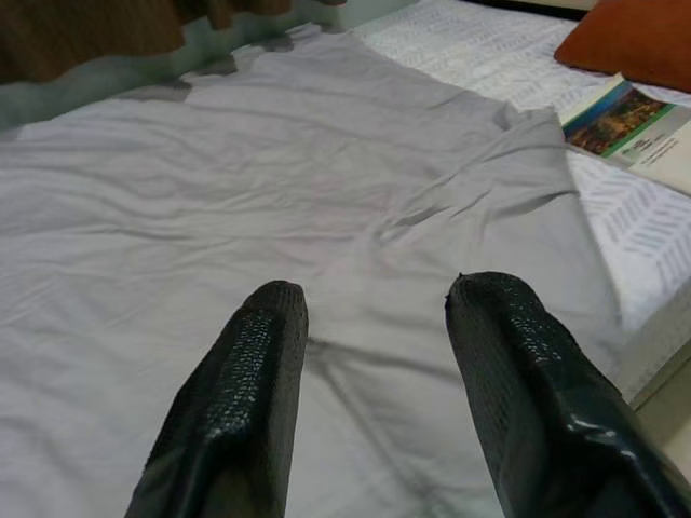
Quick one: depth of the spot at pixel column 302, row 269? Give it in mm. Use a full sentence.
The depth of the spot at pixel column 302, row 269 is 487 millimetres.
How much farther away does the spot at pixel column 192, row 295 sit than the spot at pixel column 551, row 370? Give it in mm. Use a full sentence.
The front-to-back separation from the spot at pixel column 551, row 370 back to the spot at pixel column 192, row 295 is 417 millimetres.
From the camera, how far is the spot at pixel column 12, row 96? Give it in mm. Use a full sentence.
The camera is separated from the spot at pixel column 12, row 96 by 802 millimetres.
